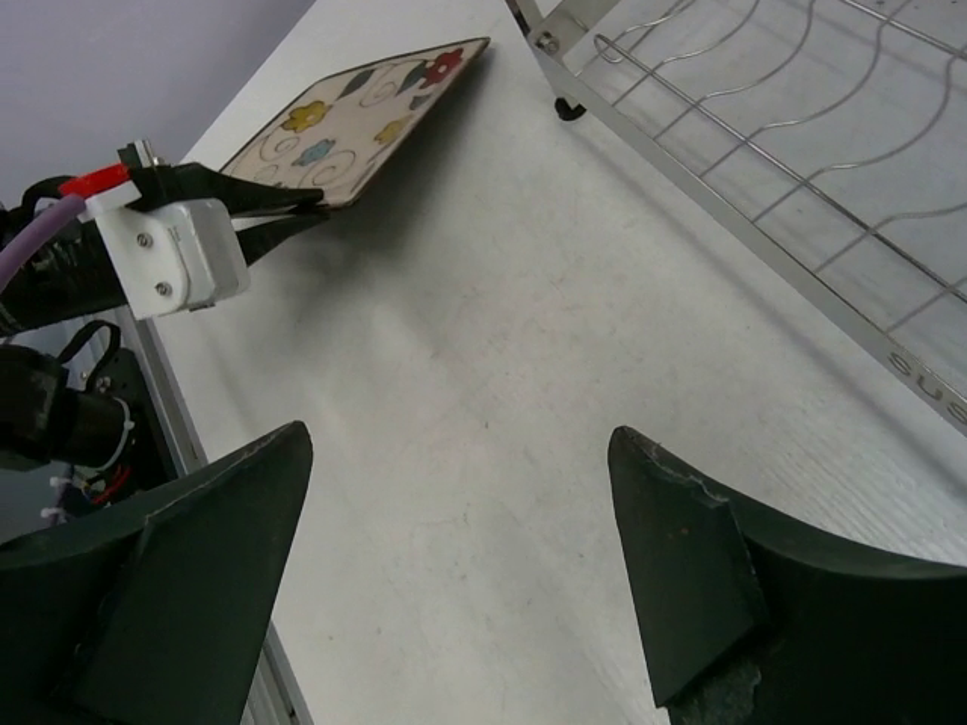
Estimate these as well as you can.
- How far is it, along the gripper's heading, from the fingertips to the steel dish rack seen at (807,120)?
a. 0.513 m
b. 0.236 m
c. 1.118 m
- b
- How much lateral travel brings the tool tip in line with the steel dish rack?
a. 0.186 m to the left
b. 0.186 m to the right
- b
